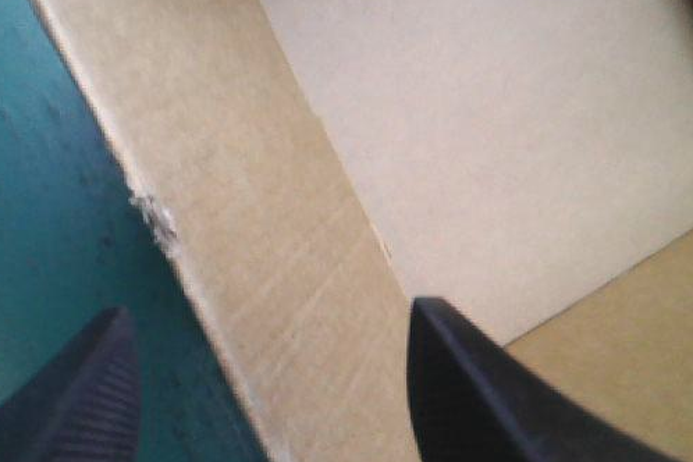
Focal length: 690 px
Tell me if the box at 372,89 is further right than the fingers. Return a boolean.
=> true
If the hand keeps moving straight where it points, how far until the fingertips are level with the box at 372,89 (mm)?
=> Along where the gripper points, the separation between its tips and the box at 372,89 is 167mm.
